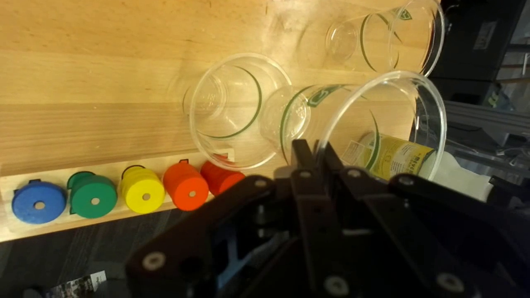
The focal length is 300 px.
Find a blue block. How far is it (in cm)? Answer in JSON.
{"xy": [39, 203], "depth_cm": 25.8}
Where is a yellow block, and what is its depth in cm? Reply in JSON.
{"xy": [143, 192], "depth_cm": 28.3}
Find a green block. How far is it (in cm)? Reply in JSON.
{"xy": [93, 196], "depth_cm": 27.1}
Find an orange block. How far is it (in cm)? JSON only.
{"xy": [186, 188], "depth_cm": 29.4}
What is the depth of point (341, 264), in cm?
7.5
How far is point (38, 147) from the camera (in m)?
0.265
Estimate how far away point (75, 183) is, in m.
0.272
